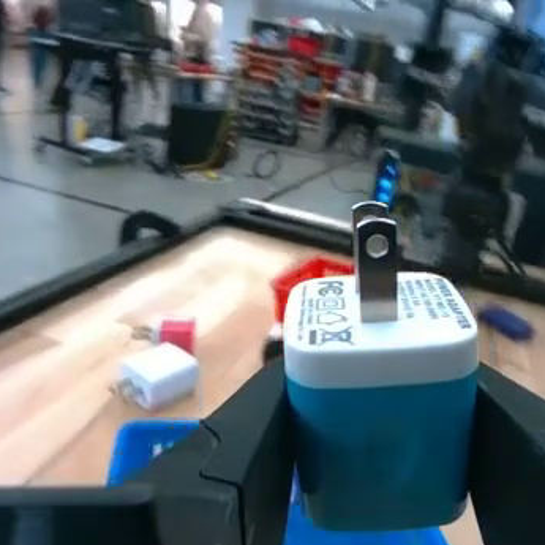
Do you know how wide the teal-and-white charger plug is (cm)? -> Looks like 3.2cm.
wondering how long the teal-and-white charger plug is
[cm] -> Maybe 6.1cm.
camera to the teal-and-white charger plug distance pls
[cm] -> 8.3cm from the camera.
